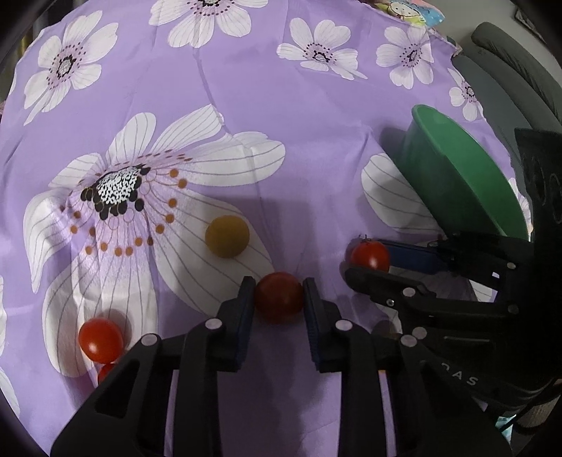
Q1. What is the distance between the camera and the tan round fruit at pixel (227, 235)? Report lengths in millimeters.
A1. 120 mm.

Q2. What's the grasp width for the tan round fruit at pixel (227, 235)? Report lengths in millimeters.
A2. 26 mm.

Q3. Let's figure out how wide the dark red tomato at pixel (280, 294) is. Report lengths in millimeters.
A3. 26 mm.

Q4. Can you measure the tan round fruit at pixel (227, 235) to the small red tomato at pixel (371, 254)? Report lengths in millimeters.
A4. 90 mm.

